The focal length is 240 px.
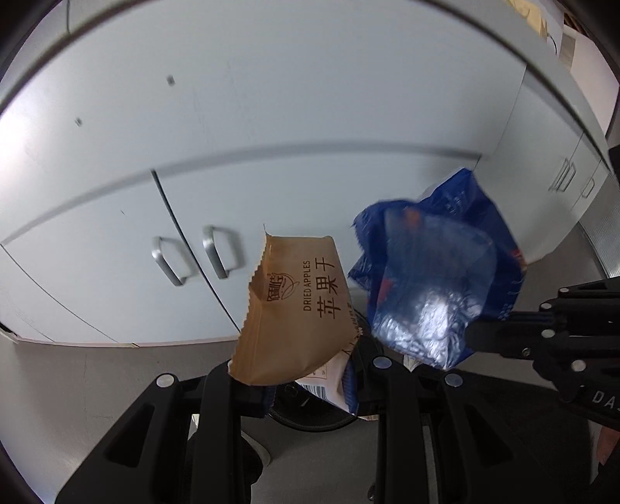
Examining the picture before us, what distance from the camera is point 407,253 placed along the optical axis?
10.1 centimetres

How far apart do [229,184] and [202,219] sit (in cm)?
6.0

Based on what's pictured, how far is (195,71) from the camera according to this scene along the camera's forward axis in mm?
119

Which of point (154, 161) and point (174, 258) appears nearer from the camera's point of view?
point (154, 161)

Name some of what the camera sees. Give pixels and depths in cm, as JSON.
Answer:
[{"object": "tan dried-apple packet", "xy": [295, 310], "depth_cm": 8.3}, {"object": "white cabinet doors", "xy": [116, 252], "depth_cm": 25.4}]

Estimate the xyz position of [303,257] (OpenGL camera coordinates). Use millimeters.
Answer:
(-2, 0, -104)

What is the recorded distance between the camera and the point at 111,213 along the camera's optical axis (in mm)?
204

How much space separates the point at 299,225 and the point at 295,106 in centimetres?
16.1

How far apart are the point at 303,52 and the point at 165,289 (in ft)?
1.269

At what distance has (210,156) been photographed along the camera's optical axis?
0.627 feet

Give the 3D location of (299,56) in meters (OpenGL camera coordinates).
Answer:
(-0.007, 0.147, -0.129)

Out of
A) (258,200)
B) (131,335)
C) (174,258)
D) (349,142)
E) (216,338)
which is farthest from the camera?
(216,338)

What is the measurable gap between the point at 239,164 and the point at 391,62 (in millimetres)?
169

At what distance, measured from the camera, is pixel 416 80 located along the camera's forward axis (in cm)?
15.3

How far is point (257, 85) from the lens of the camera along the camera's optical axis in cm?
14.5

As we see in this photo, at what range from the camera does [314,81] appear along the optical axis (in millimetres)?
151

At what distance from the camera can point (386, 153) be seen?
23.2cm

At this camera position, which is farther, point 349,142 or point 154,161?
point 349,142
